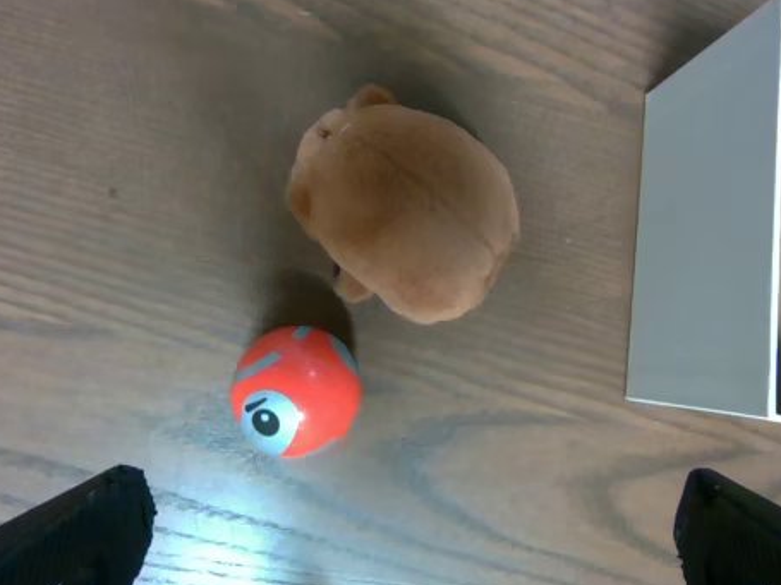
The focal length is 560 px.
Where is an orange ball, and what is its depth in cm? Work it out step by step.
Pixel: (296, 388)
Endpoints: (238, 422), (352, 359)
Span in pixels = sqrt((352 - 238)^2 + (422 - 359)^2) = 130 px
Physical span: about 5.5 cm
Depth = focal length * physical span / span in pixels = 560 * 5.5 / 130 = 23.7 cm
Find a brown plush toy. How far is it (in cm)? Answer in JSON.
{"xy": [399, 191], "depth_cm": 22.5}
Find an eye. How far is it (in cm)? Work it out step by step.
Pixel: (270, 419)
Endpoints: (245, 408), (294, 433)
Span in pixels = sqrt((294 - 245)^2 + (433 - 408)^2) = 55 px
Physical span: about 2.3 cm
Depth = focal length * physical span / span in pixels = 560 * 2.3 / 55 = 23.4 cm
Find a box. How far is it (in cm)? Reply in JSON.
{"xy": [754, 343], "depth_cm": 22.4}
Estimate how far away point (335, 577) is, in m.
0.28
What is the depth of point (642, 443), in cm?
31.7
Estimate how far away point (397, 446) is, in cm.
29.3
